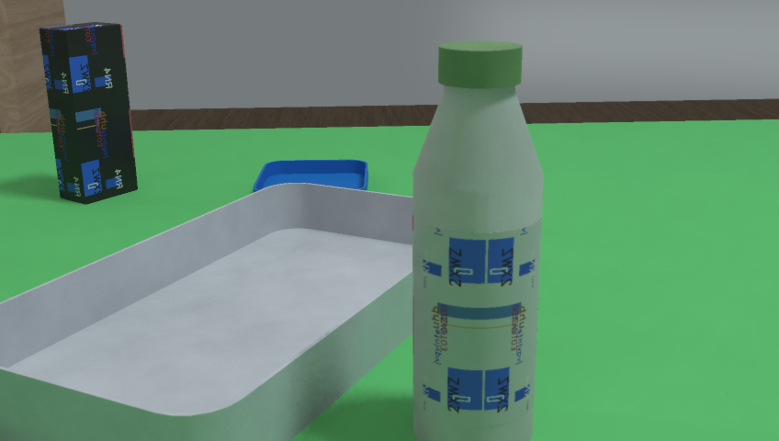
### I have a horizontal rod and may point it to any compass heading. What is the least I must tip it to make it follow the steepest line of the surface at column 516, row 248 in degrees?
90

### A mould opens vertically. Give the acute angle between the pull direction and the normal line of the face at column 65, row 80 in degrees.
90

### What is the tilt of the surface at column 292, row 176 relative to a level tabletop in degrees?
2

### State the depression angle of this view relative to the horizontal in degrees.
18

